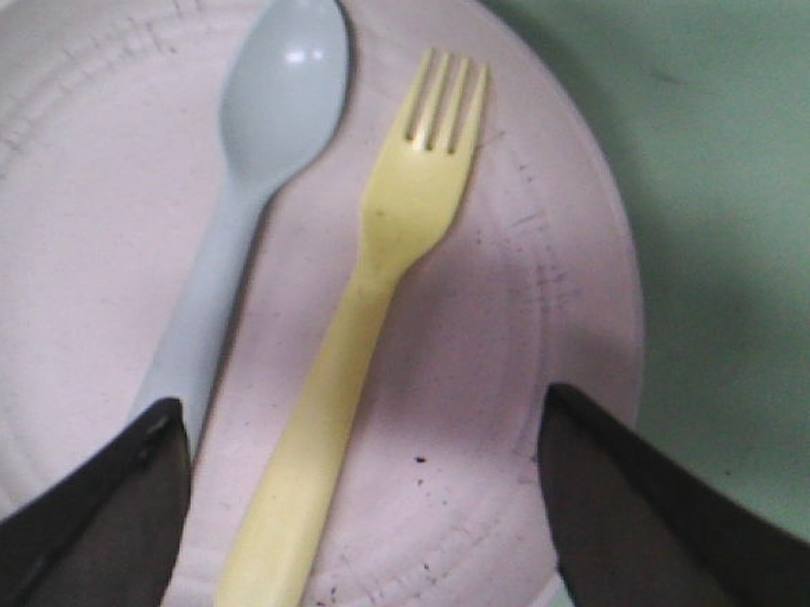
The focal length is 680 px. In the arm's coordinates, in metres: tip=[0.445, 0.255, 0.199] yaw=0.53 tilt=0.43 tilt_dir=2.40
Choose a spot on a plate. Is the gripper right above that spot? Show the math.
Plate: pixel (73, 155)
Spot straight below the gripper: (410, 386)
Gap right in the image: about -0.092 m
Gap up in the image: about 0.067 m
Image right, in the arm's axes = (cos(yaw), sin(yaw)) = (cos(0.53), sin(0.53)) = (0.863, 0.506)
Image up, in the arm's axes = (-sin(yaw), cos(yaw)) = (-0.506, 0.863)
Move = gap right * image right + gap up * image up = -0.092 * (0.863, 0.506) + 0.067 * (-0.506, 0.863) = (-0.113, 0.011) m
Goal = tip + move = (0.445, 0.255) + (-0.113, 0.011) = (0.332, 0.266) m
Length of the move = sqrt((-0.113)^2 + 0.011^2) = 0.114 m
Lined up (within 0.02 m)? 0.114 >= 0.02, so no
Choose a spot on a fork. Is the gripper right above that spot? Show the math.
Fork: pixel (412, 196)
Spot straight below the gripper: (410, 386)
Gap right in the image: about 0.003 m
Gap up in the image: about 0.050 m
Image right, in the arm's axes = (cos(yaw), sin(yaw)) = (cos(0.53), sin(0.53)) = (0.863, 0.506)
Image up, in the arm's axes = (-sin(yaw), cos(yaw)) = (-0.506, 0.863)
Move = gap right * image right + gap up * image up = 0.003 * (0.863, 0.506) + 0.050 * (-0.506, 0.863) = (-0.023, 0.045) m
Goal = tip + move = (0.445, 0.255) + (-0.023, 0.045) = (0.422, 0.300) m
Length of the move = sqrt((-0.023)^2 + 0.045^2) = 0.051 m
Lined up (within 0.02 m)? 0.051 >= 0.02, so no
